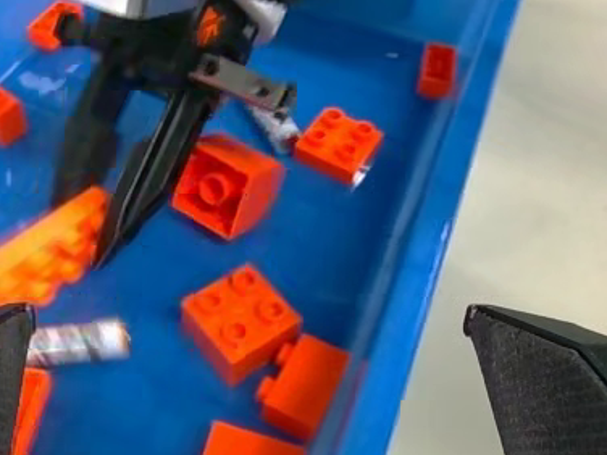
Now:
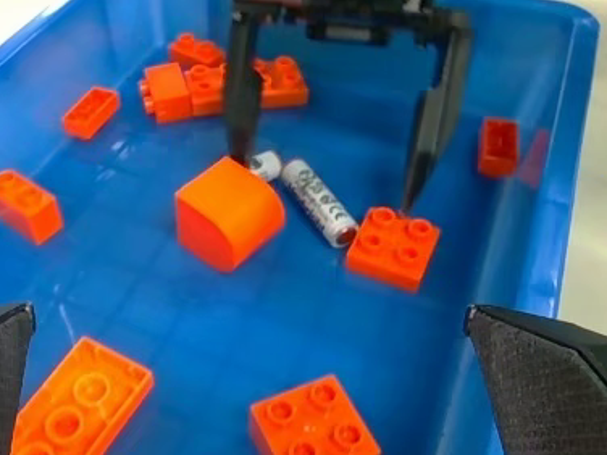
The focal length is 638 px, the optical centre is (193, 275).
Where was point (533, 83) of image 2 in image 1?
[471, 9]
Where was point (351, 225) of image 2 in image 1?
[294, 132]
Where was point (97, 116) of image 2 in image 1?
hidden
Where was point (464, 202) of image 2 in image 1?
[400, 118]
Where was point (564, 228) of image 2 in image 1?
[473, 129]
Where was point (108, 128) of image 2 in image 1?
hidden
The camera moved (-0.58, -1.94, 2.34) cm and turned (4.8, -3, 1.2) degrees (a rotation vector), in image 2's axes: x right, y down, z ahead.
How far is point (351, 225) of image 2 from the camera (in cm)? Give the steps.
Match in image 1: (294, 132)
Lens distortion: small
Corrected for the turn = (294, 132) rotated by (-4.8, 3, -1.2) degrees = (324, 184)
Parallax in y = 184 − 225 = -41 px
Pixels from centre = 184 − 275 = -91 px
Depth = (focal length × move down − pixels from centre × move ahead) ÷ parallax = (638 × (-1.94) − (-91) × 2.34) ÷ (-41) = (-1237.72 − (-212.94)) ÷ (-41) = -1024.78 ÷ (-41) = 25.0 cm
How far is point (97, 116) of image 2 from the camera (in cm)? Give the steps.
Match in image 1: hidden, so can't triangulate
Depth ≈ 31.2 cm
